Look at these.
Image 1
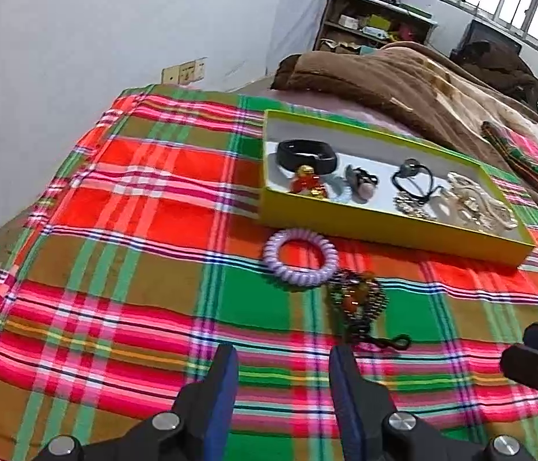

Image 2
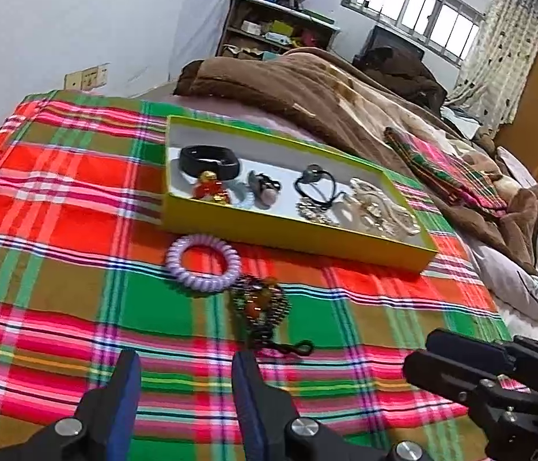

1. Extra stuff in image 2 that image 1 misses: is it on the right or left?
right
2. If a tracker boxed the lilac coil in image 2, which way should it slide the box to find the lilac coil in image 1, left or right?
right
